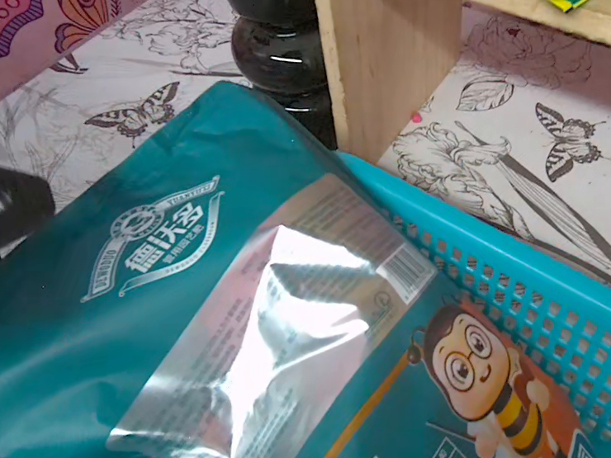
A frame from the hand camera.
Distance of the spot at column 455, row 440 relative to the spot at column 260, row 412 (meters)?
The distance is about 0.079 meters.
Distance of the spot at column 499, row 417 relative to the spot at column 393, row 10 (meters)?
The distance is about 0.294 meters.
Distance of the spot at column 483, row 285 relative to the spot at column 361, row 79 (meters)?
The distance is about 0.182 meters.
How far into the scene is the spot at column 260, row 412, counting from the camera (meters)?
Maybe 0.224 meters.
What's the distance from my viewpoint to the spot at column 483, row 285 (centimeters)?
Approximately 31.3 centimeters.
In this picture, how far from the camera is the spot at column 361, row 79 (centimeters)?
41.7 centimeters, roughly.
